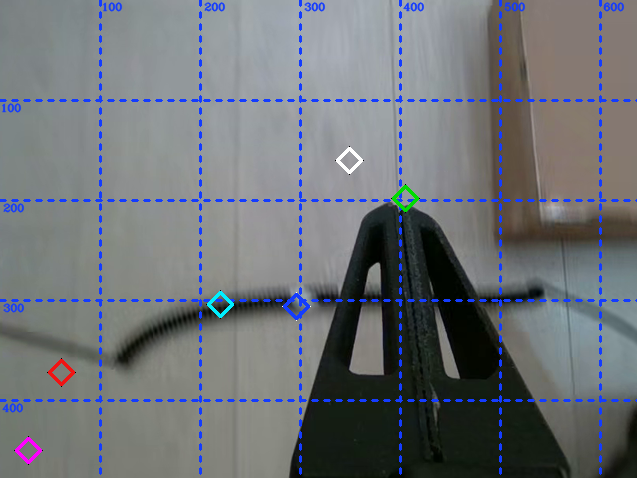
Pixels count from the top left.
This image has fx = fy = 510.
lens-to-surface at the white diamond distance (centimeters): 67.8
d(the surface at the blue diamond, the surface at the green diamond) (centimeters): 19.9
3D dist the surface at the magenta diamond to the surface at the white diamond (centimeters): 55.3
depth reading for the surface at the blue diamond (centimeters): 65.3
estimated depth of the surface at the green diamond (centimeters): 66.6
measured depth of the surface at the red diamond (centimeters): 67.4
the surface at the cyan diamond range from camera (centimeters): 66.6
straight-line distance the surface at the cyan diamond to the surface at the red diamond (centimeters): 22.2
